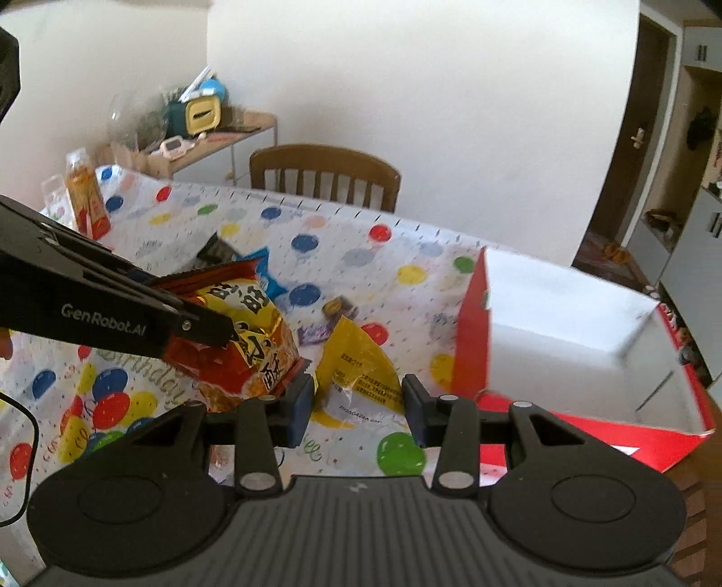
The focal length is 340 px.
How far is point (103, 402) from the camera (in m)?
0.275
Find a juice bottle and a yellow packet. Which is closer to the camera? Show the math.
Juice bottle: pixel (94, 223), depth: about 49.0 cm
Yellow packet: pixel (359, 388), depth: about 13.2 cm
Comparison: 13.2 < 49.0
Closer to the camera: yellow packet
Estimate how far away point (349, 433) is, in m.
0.291
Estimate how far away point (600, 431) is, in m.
0.196
